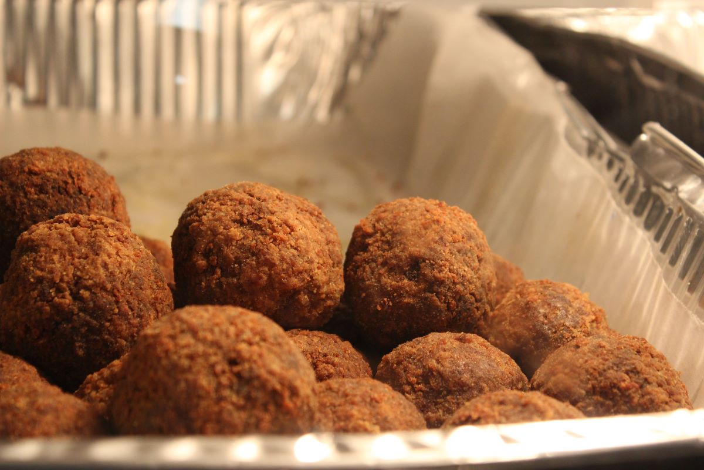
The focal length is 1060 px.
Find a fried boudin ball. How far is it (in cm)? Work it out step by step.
Location: (214, 377)
Endpoints: (118, 381), (314, 374)
Span in the image = √((314 - 118)² + (381 - 374)²) = 196 px
True span ≈ 4.5 cm
Distance = focal length · true span / span in the image = 1060 · 4.5 / 196 = 24.3 cm
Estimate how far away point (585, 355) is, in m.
0.287
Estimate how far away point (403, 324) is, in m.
0.313
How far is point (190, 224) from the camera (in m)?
0.305
